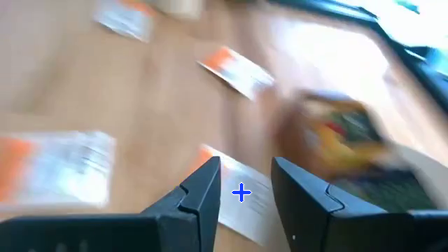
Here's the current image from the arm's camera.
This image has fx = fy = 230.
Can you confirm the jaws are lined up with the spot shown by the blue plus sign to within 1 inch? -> no
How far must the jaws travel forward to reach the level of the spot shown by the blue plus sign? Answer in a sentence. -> The remaining forward travel before the fingers are even with the spot shown by the blue plus sign is 3.6 inches.
